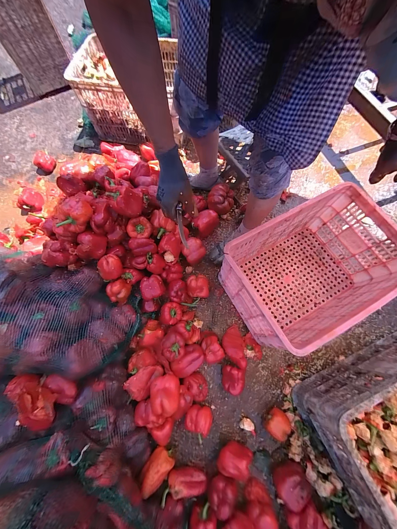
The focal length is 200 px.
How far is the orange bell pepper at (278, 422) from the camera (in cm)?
65.5
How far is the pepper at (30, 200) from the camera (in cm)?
95.0
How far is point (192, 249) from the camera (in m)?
0.779
